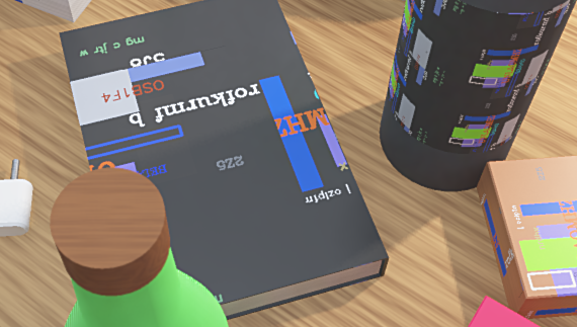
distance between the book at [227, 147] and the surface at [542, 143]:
18.8 cm
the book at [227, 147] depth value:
48.4 cm
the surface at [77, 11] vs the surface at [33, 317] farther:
the surface at [77, 11]
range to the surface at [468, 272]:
47.3 cm
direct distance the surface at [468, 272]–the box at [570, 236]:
5.6 cm
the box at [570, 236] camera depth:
45.5 cm
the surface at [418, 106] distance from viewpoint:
45.0 cm
